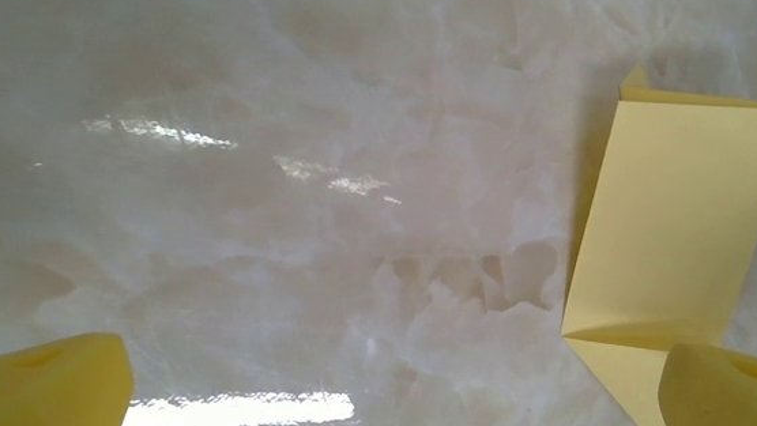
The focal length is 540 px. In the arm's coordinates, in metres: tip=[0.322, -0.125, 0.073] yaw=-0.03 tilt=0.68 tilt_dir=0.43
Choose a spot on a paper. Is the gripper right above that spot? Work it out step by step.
Paper: pixel (693, 164)
Going straight down, the gripper lands at: (262, 266)
Gap right in the image ≈ 0.149 m
Gap up in the image ≈ 0.020 m
Image right, in the arm's axes = (cos(yaw), sin(yaw)) = (cos(-0.03), sin(-0.03)) = (1.000, -0.030)
Image up, in the arm's axes = (-sin(yaw), cos(yaw)) = (0.030, 1.000)
Move = gap right * image right + gap up * image up = 0.149 * (1.000, -0.030) + 0.020 * (0.030, 1.000) = (0.150, 0.016) m
Goal = tip + move = (0.322, -0.125) + (0.150, 0.016) = (0.472, -0.109) m
Distance to move = sqrt(0.150^2 + 0.016^2) = 0.151 m
Lined up (within 0.02 m)? 0.151 >= 0.02, so no
